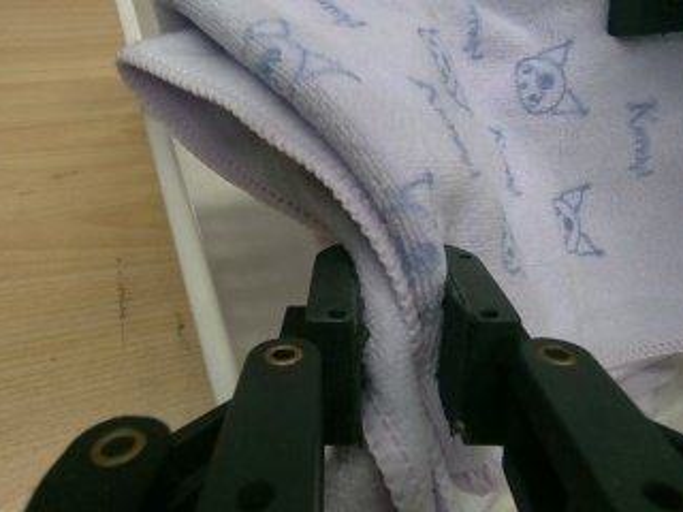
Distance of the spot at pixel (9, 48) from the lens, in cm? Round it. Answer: approximately 27 cm
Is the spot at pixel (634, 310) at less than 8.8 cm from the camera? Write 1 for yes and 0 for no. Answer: 0
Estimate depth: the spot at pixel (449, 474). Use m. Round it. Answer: approximately 0.10 m
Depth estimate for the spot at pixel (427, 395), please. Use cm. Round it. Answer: approximately 9 cm
